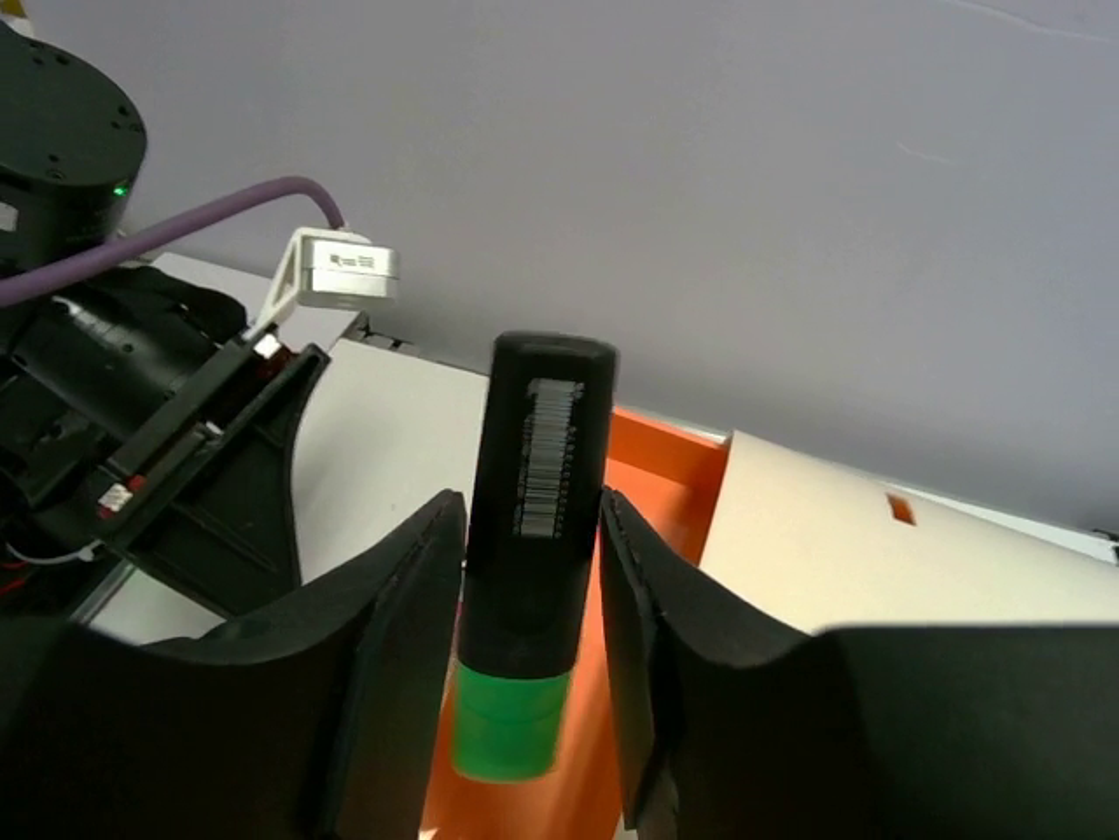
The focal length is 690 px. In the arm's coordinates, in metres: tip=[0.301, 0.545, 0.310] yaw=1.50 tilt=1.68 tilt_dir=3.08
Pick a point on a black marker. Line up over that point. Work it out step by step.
Black marker: at (549, 403)
Spot straight below the gripper: (530, 506)
Offset right in the picture ~ 0.001 m
Offset up in the picture ~ 0.002 m
Picture right, in the arm's axes = (cos(yaw), sin(yaw)) = (cos(1.50), sin(1.50)) = (0.071, 0.997)
Picture up, in the arm's axes = (-sin(yaw), cos(yaw)) = (-0.997, 0.071)
Move = offset right * picture right + offset up * picture up = 0.001 * (0.071, 0.997) + 0.002 * (-0.997, 0.071) = (-0.002, 0.001) m
Goal = tip + move = (0.301, 0.545) + (-0.002, 0.001) = (0.299, 0.546) m
Length of the move = sqrt((-0.002)**2 + 0.001**2) = 0.002 m
Lined up before the move (within 0.02 m)? 0.002 < 0.02, so yes
